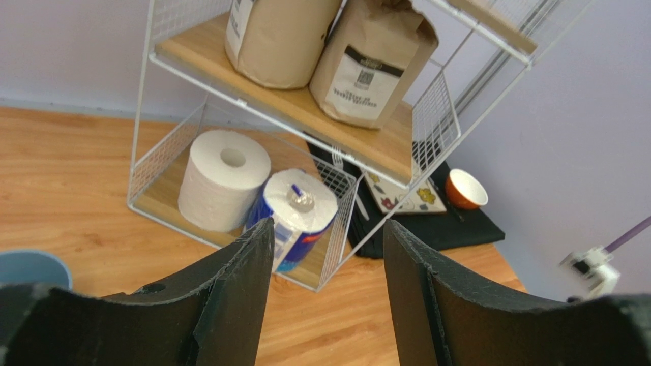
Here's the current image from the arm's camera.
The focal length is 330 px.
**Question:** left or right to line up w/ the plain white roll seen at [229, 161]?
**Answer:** left

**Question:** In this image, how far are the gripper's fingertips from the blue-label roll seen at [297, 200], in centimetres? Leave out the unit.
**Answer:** 29.1

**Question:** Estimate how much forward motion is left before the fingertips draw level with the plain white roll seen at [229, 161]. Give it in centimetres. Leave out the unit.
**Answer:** 24.2

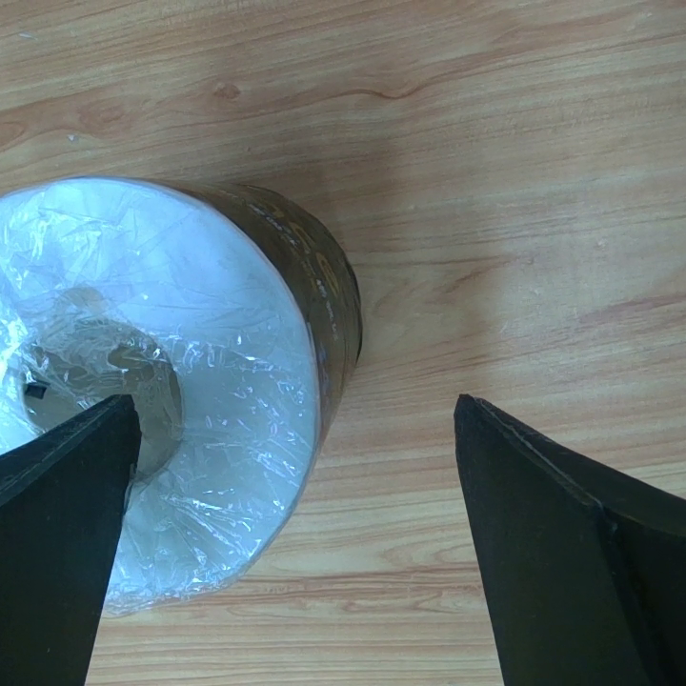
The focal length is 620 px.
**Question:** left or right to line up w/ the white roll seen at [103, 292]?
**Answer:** left

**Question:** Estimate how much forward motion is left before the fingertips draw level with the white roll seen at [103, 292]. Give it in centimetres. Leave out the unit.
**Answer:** 0.7

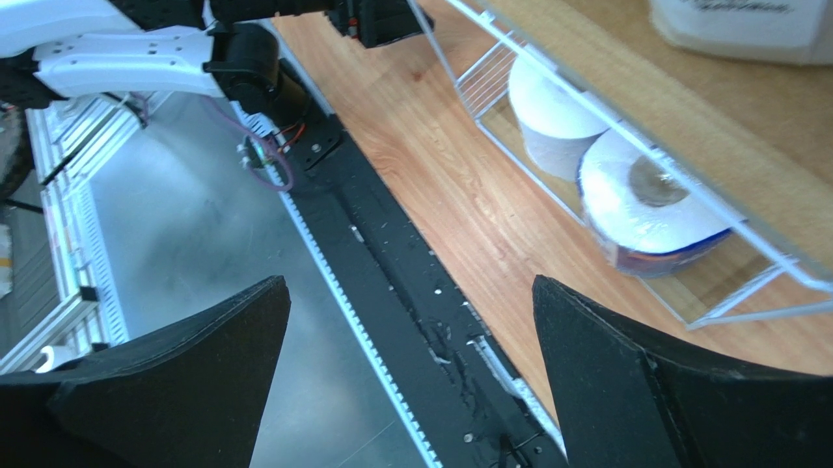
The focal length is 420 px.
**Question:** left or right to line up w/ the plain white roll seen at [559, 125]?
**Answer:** right

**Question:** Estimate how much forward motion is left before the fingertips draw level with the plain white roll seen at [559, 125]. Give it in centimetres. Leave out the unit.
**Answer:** 19.6

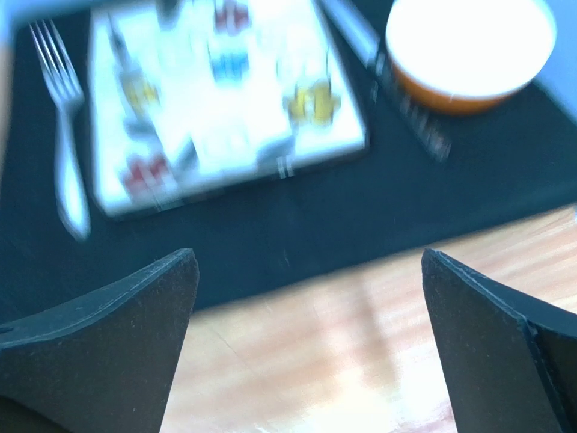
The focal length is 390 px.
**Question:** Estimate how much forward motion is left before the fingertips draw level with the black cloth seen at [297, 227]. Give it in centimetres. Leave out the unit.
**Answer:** 8.8

